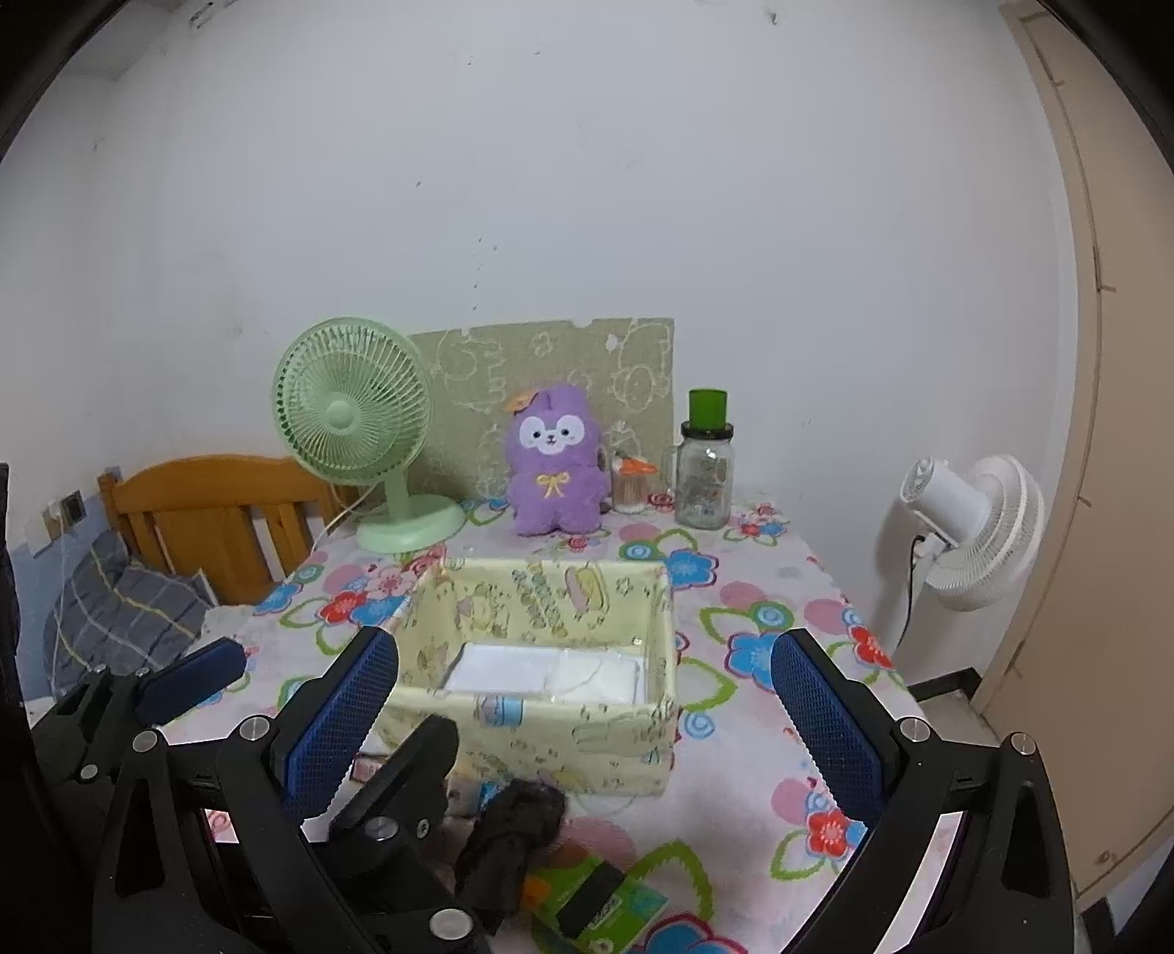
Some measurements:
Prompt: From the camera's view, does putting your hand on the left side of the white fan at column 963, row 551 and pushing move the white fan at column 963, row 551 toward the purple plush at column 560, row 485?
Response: no

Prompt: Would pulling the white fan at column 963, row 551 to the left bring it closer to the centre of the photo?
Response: yes

